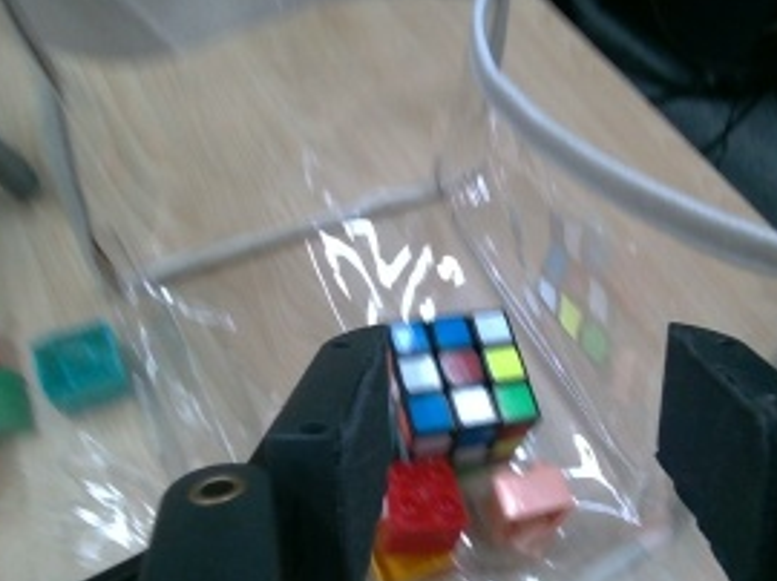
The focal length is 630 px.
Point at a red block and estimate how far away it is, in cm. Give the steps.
Pixel: (421, 524)
Edge pixels: (423, 461), (423, 550)
Size in pixels = 550 − 461 = 89 px
True size ≈ 3.5 cm
Distance = focal length × true size / size in pixels = 630 × 3.5 / 89 = 24.8 cm
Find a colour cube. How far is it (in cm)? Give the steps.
Pixel: (464, 392)
Edge pixels: (454, 315), (474, 463)
Size in pixels = √((474 − 454)² + (463 − 315)²) = 149 px
True size ≈ 6.6 cm
Distance = focal length × true size / size in pixels = 630 × 6.6 / 149 = 27.9 cm
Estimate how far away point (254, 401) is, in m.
0.301
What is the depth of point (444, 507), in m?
0.245
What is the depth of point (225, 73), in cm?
42.2
